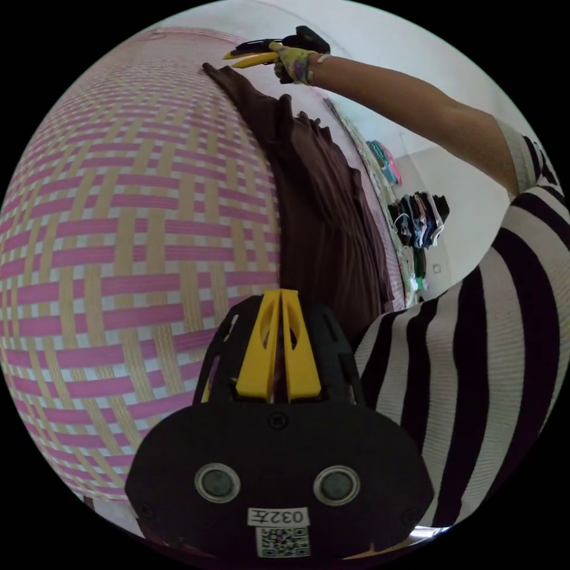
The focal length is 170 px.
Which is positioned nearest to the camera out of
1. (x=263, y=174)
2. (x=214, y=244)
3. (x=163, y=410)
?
(x=163, y=410)

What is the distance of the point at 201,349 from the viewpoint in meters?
0.153

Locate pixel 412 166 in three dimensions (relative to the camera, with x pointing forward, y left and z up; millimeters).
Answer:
(1574, -1801, 1786)

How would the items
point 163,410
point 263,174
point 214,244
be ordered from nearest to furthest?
1. point 163,410
2. point 214,244
3. point 263,174

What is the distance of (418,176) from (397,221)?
5.680 feet

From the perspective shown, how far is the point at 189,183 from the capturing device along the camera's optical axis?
0.161 metres

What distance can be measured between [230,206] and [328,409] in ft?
0.763

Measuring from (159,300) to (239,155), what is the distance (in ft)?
0.840

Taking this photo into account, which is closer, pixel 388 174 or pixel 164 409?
pixel 164 409

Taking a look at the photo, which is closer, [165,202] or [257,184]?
[165,202]

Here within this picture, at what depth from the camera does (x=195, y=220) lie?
166 millimetres

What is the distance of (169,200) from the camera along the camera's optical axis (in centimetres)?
14.4

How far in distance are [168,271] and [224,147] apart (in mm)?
222

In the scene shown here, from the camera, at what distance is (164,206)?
141 mm

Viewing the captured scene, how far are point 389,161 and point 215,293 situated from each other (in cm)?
242.9

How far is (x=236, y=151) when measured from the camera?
217 millimetres

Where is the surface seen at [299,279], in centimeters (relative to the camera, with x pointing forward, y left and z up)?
(25.6, -1.8, 1.8)

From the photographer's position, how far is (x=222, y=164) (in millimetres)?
197

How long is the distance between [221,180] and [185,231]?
0.321 feet

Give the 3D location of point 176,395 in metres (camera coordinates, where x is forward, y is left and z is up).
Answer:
(0.124, 0.110, -0.103)

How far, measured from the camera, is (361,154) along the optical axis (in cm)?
93.8

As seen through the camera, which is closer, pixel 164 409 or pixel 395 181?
pixel 164 409

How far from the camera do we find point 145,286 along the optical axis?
12.4 cm
